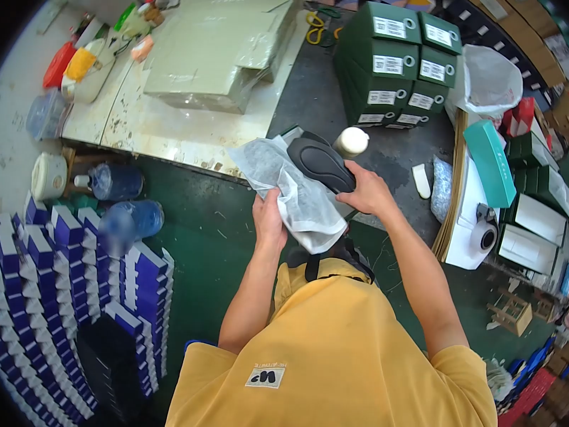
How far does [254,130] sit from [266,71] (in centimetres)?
20.3

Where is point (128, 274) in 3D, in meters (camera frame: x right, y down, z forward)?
(-1.208, 0.444, 1.318)

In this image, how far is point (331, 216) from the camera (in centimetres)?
43.4

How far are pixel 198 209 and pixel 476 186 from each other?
1.584 meters

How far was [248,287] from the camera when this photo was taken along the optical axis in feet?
1.270

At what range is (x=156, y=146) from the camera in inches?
27.73

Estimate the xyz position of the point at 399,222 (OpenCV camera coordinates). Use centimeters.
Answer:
(20.9, 1.4, 35.9)

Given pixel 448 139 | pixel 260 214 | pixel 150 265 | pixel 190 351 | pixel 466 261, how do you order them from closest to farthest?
pixel 190 351 → pixel 260 214 → pixel 466 261 → pixel 448 139 → pixel 150 265

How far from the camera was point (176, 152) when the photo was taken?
0.696 m

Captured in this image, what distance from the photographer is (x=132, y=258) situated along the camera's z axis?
129.2 cm

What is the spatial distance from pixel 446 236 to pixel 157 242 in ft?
5.934

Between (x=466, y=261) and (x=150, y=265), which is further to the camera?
(x=150, y=265)

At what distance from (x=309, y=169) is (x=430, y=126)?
550 millimetres

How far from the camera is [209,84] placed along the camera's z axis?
47.8cm

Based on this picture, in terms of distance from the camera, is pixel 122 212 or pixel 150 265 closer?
pixel 122 212

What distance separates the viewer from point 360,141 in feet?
1.667

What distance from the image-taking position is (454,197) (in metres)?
0.550

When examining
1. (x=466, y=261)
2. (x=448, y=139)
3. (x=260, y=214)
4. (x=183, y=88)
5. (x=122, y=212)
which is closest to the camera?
(x=260, y=214)

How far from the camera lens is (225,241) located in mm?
1476

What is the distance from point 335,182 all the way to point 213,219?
3.833 feet

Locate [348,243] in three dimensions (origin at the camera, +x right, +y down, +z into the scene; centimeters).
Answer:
(21.4, 10.1, 70.5)

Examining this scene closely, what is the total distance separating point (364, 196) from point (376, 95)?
0.267 m

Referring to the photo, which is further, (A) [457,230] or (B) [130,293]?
(B) [130,293]
